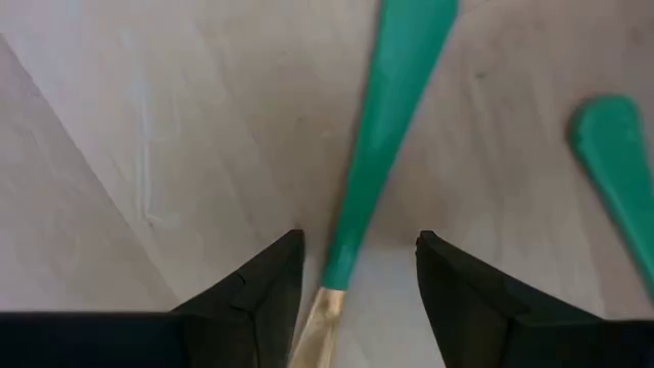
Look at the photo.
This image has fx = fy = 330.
What's the distance to the spot at pixel (582,61) from the camera position?
Options: 4.8 centimetres | 7.1 centimetres | 10.4 centimetres
10.4 centimetres
Estimate the camera's range to the spot at pixel (293,186).
Options: 10.4 centimetres | 15.5 centimetres | 7.0 centimetres
10.4 centimetres
Give me the direct distance from the spot at pixel (219,131) to the spot at pixel (293,186).
Options: 0.4 centimetres | 1.4 centimetres | 0.7 centimetres | 2.8 centimetres
2.8 centimetres
The spot at pixel (7,147) is how far from the camera?
Options: 36.3 centimetres | 4.7 centimetres | 9.3 centimetres | 18.4 centimetres
9.3 centimetres
how far the spot at pixel (423,263) from the spot at pixel (582,61)
Options: 4.9 centimetres | 8.3 centimetres
8.3 centimetres
How far from the spot at pixel (334,83) is the spot at pixel (7,147)?
Options: 9.5 centimetres | 17.0 centimetres
9.5 centimetres
Is the spot at pixel (181,118) at less than 4 centimetres from the camera?
Options: No | Yes
No
If I'm looking through this camera, how far away is the spot at pixel (334,83)?
Options: 45.1 centimetres | 96.8 centimetres | 9.8 centimetres | 21.0 centimetres
9.8 centimetres
